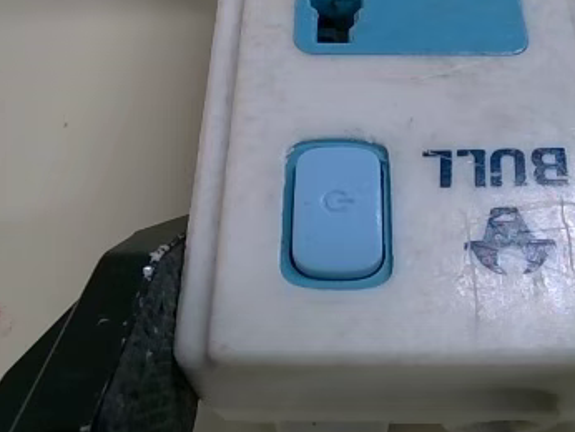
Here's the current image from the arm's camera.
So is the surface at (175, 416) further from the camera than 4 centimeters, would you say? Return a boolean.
true

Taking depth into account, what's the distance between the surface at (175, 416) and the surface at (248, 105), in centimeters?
approx. 3.9 centimeters

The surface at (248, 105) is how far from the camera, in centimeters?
approx. 8.6 centimeters

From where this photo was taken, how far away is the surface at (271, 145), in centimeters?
approx. 8.4 centimeters

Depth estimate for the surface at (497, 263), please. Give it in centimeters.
approx. 7.4 centimeters

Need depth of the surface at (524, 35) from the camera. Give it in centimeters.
approx. 8.8 centimeters

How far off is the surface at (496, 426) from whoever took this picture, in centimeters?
approx. 8.3 centimeters

